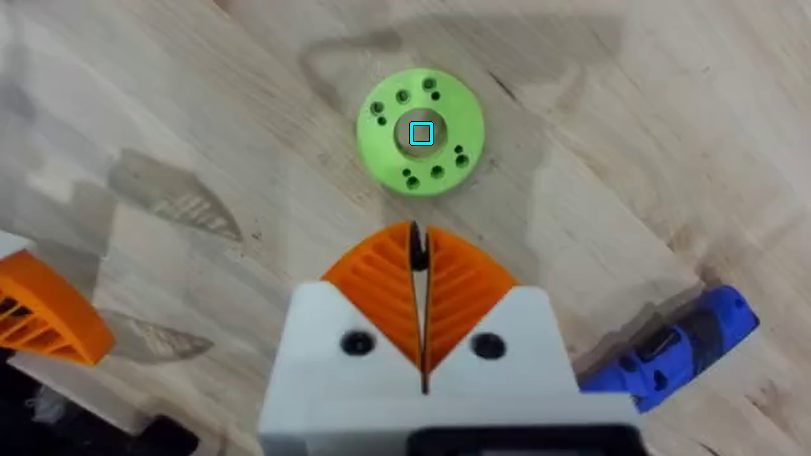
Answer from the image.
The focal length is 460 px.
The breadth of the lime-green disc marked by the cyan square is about 9 centimetres.
